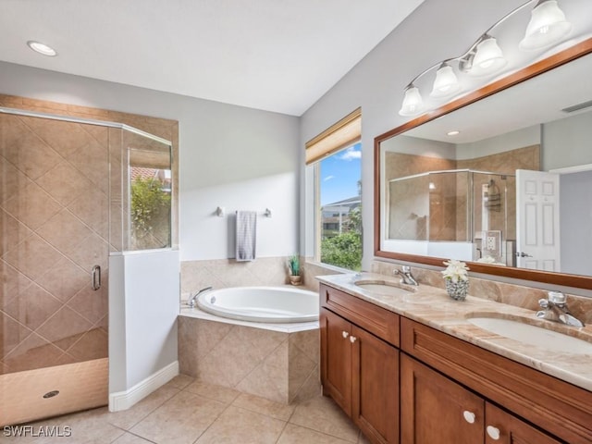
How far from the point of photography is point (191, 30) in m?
1.98

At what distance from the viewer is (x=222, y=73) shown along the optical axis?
2.56 metres

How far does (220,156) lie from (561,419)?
322cm

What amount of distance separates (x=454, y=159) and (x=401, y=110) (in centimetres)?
49

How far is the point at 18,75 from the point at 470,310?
3885mm

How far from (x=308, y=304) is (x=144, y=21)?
9.30 feet

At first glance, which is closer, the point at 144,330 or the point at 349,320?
the point at 349,320

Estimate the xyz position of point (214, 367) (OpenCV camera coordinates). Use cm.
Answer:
(-67, 120, 220)

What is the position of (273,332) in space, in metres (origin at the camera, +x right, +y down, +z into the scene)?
(-0.17, 0.82, 1.98)

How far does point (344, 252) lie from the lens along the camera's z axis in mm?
2859

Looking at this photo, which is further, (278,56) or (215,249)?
(215,249)

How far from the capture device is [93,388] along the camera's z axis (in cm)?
204

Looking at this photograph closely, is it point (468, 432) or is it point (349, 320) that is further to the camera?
point (349, 320)

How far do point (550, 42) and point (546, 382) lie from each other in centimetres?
126

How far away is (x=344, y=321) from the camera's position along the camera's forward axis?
169 centimetres

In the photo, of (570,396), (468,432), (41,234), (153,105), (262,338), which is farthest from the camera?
(153,105)

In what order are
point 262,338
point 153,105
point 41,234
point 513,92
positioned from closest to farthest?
1. point 513,92
2. point 262,338
3. point 41,234
4. point 153,105

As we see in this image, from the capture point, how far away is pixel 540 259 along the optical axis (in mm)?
1156

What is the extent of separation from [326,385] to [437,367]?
3.62 feet

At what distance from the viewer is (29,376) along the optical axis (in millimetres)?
2143

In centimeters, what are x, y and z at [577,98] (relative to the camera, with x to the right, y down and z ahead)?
(109, -48, 104)

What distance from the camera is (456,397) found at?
3.17 ft

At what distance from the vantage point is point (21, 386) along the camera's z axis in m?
2.01
